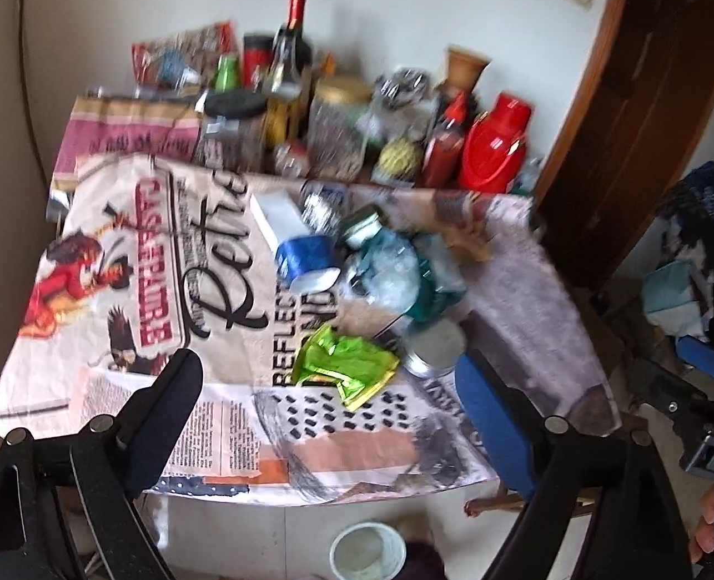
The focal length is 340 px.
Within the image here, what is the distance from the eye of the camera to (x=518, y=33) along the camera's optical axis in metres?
0.584

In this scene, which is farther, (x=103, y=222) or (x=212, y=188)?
(x=212, y=188)

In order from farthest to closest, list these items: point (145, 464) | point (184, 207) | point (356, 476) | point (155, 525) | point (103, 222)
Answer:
1. point (155, 525)
2. point (184, 207)
3. point (103, 222)
4. point (356, 476)
5. point (145, 464)

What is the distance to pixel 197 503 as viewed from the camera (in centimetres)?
74.7

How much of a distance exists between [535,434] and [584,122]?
1.921 meters

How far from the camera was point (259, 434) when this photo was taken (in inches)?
11.15

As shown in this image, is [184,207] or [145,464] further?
[184,207]

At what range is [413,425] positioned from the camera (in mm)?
313

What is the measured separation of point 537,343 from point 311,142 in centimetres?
43.7

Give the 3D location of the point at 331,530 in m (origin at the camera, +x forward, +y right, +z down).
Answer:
(0.787, -0.053, 0.681)

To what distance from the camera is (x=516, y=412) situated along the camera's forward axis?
0.269ft

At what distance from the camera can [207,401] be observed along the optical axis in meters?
0.291

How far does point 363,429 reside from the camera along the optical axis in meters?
0.304

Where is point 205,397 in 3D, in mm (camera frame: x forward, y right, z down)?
(293, -142, 106)

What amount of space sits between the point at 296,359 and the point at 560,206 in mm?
1883

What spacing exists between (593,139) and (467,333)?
1.645 m

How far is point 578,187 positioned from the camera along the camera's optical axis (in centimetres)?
151.0

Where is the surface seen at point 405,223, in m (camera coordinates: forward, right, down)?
(0.497, 0.072, -0.097)

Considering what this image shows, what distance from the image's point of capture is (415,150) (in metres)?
0.536

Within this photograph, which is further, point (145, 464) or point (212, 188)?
point (212, 188)

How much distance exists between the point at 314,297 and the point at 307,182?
0.206 metres

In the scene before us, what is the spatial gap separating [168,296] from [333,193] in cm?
27.7

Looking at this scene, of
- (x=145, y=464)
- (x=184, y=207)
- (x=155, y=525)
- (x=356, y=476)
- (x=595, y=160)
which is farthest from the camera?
(x=595, y=160)
